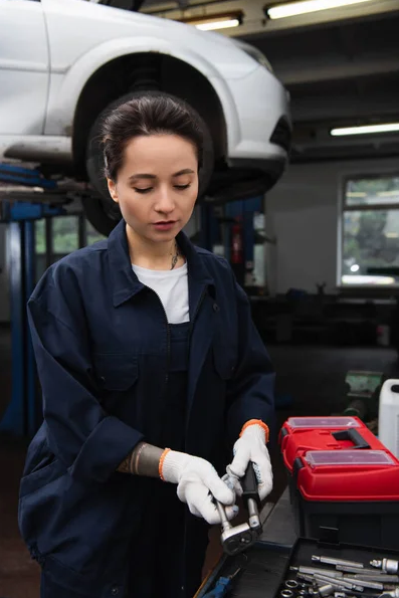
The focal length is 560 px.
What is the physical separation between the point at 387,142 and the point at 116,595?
354 inches

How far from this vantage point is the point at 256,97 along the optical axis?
2.92 m

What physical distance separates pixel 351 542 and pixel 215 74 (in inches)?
93.5

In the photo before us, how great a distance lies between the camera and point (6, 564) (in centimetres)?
234

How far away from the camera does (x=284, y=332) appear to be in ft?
28.9

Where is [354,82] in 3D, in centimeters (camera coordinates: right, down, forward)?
(161, -225, 584)

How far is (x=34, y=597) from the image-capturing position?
211cm

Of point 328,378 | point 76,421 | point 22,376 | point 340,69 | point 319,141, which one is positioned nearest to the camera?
point 76,421

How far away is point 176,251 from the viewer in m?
1.21

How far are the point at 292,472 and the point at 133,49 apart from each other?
2224 millimetres

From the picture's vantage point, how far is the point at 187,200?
105cm

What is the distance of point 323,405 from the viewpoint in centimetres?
489

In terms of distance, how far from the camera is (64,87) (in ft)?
8.79

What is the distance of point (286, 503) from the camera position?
4.49 feet

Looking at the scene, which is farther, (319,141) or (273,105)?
(319,141)

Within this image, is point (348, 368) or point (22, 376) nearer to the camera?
point (22, 376)

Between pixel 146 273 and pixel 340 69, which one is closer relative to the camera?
pixel 146 273

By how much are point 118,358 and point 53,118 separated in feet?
6.51

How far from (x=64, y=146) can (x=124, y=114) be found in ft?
6.03

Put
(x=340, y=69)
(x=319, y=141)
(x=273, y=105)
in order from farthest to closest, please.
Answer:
(x=319, y=141)
(x=340, y=69)
(x=273, y=105)

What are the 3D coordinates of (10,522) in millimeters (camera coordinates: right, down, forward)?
(-926, 1094, 2748)

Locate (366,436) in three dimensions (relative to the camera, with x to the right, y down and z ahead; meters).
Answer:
(0.38, 0.31, 1.26)

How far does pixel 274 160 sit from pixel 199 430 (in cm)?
224
